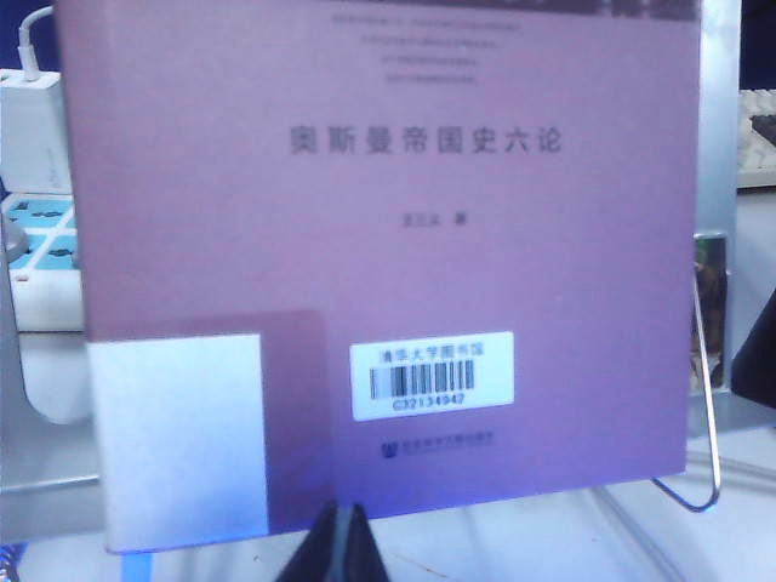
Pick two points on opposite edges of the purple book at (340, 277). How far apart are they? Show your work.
Actual span ≈ 14.7 cm
Opposite edges: (83, 277), (691, 277)
Apparent span = 691 - 83 = 608 px
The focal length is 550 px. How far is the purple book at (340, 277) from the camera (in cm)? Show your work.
Distance from the camera = focal length * actual span / apparent span = 550 * 14.7 / 608 = 13.3 cm
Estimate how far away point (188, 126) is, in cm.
11.3
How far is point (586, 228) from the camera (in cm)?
13.8
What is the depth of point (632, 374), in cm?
14.7
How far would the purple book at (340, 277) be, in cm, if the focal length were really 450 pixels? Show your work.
Distance from the camera = focal length * actual span / apparent span = 450 * 14.7 / 608 = 10.9 cm
